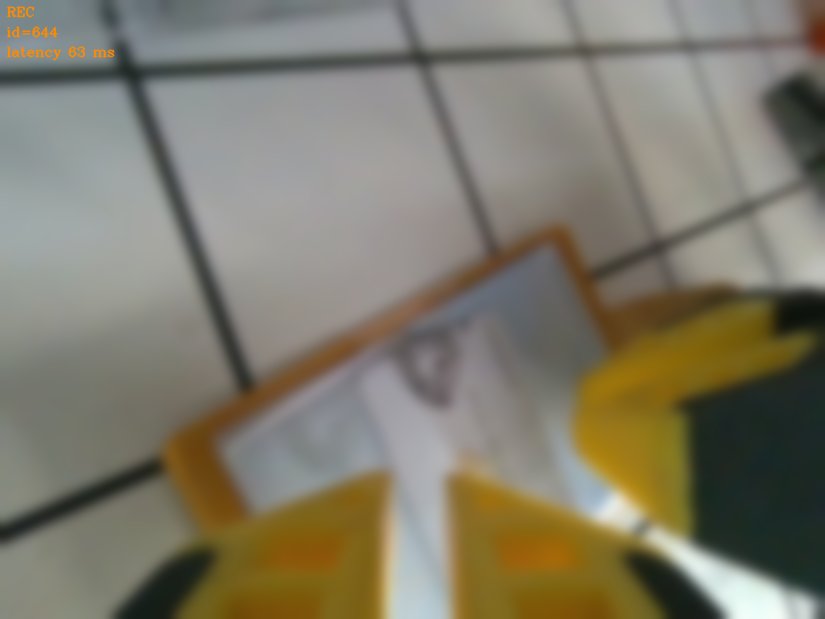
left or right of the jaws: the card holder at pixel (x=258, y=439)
Left.
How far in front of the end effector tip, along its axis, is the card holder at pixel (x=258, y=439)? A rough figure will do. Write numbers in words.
Three centimetres.
